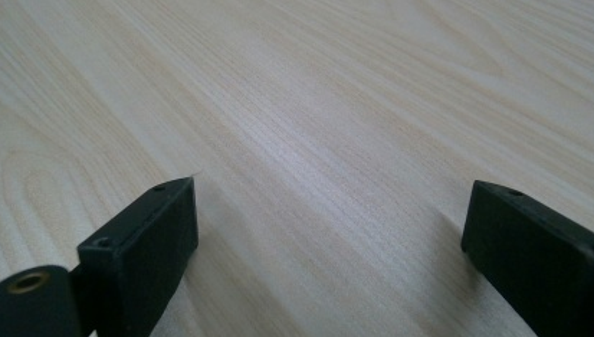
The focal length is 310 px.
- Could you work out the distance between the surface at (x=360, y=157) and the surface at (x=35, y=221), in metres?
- roughly 0.114 metres
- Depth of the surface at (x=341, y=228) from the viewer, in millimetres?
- roughly 103 millimetres
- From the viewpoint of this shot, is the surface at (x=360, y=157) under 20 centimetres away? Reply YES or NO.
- YES
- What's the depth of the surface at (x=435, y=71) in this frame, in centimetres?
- roughly 13.6 centimetres
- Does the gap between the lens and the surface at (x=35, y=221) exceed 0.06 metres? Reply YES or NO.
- YES
